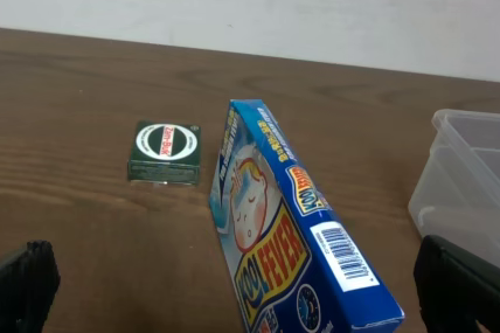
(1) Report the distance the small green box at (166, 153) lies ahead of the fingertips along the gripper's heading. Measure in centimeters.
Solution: 22.0 centimeters
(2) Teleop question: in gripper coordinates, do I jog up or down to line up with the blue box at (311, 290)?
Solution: Down
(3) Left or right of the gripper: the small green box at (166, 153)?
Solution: Left
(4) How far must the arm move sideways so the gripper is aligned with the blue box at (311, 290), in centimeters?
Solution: Right 3.8 centimeters
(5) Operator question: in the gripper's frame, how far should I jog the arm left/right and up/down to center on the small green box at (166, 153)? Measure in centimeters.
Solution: Left 5.4 centimeters and down 10.0 centimeters
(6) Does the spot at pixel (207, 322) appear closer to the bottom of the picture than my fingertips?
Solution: Yep
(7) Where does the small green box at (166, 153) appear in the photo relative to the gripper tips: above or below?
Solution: Above
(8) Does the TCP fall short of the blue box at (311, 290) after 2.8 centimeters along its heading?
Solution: Yep
